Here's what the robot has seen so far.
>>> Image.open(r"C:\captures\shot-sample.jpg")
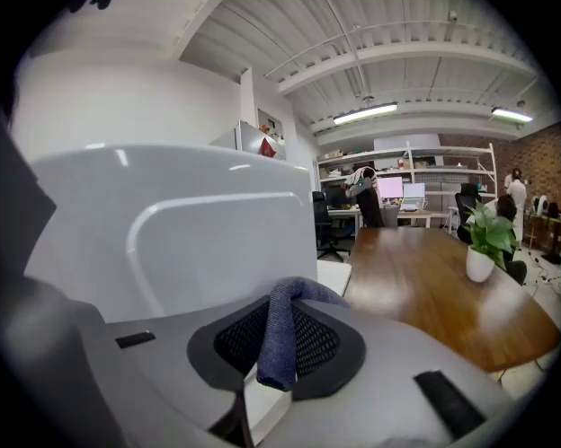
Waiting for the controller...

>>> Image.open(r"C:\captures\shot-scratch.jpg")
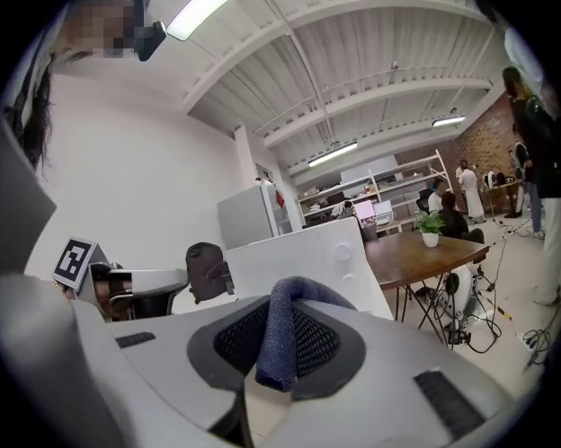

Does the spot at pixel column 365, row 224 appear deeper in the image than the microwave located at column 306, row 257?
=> Yes
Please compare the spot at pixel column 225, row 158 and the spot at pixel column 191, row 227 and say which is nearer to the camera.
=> The spot at pixel column 191, row 227
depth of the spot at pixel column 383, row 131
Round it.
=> 2.6 m
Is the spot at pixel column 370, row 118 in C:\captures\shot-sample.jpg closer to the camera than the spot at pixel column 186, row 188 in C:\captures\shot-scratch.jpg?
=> No
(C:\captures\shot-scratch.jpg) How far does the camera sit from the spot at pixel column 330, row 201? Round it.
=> 4.4 m
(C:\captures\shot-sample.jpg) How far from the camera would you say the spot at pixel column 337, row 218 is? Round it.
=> 2.6 m
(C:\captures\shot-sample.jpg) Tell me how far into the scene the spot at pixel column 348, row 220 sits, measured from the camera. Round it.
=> 2.6 m
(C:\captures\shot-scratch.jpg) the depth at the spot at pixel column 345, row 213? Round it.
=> 1.7 m
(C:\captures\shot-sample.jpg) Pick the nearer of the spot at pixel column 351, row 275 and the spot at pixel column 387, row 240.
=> The spot at pixel column 351, row 275
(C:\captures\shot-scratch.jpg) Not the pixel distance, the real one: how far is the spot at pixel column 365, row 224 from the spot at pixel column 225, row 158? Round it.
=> 2.9 m
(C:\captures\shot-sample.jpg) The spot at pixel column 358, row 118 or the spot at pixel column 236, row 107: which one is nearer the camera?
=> The spot at pixel column 236, row 107
